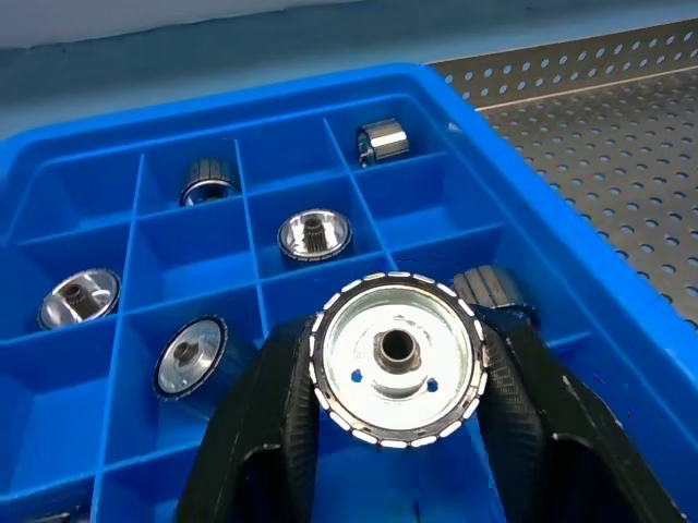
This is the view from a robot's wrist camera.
Prompt: From the camera's point of view, which is nearer: the point at 272,302 or the point at 316,369?
Response: the point at 316,369

Prompt: Please verify whether the lens is less than 0.03 meters from the metal roller at pixel 398,360. Write 1 for yes and 0 for no.
Response: 0

Prompt: What's the spatial distance between the point at 506,72 and the metal roller at pixel 398,360? Use m.
Response: around 0.319 meters

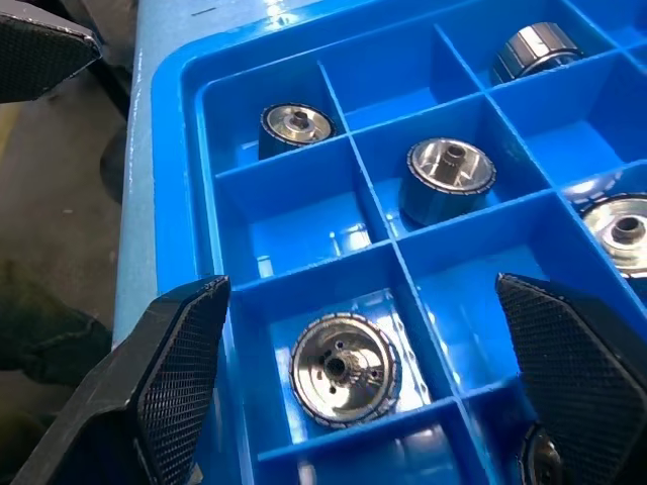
Prompt: From the camera's point of view, which is nearer: the point at 278,232 or the metal roller at pixel 343,369?
Response: the metal roller at pixel 343,369

Prompt: Please verify whether the lens is less than 0.28 meters from the point at 283,424. Write 1 for yes and 0 for no.
Response: 1

Prompt: What's the spatial distance between the point at 476,131 and the metal roller at pixel 343,369? Use m.
Response: around 0.112 meters

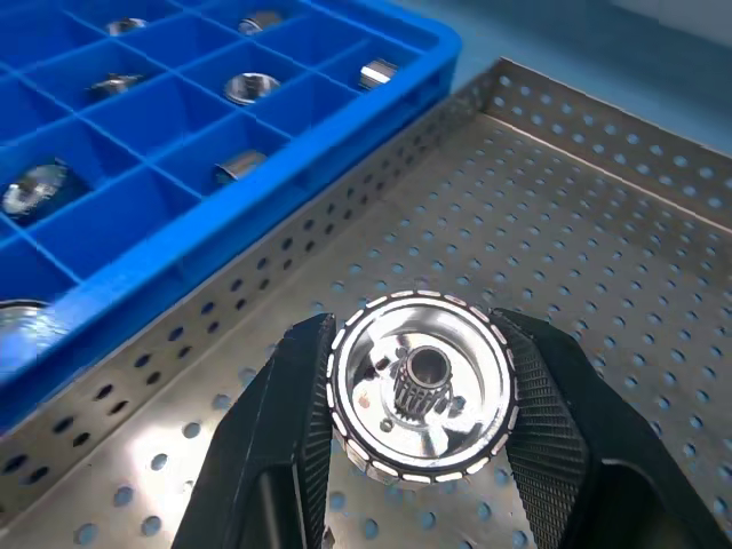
Prompt: From the camera's point of view, which is nearer: the roller at pixel 420,388 or the point at 313,304?
Response: the roller at pixel 420,388

Prompt: Please verify whether the lens is less than 0.05 meters from the point at 335,376. Write 1 for yes and 0 for no.
Response: 0

Prompt: What's the spatial distance between the point at 485,366 and the point at 444,58? Use m.
Response: around 0.250 meters

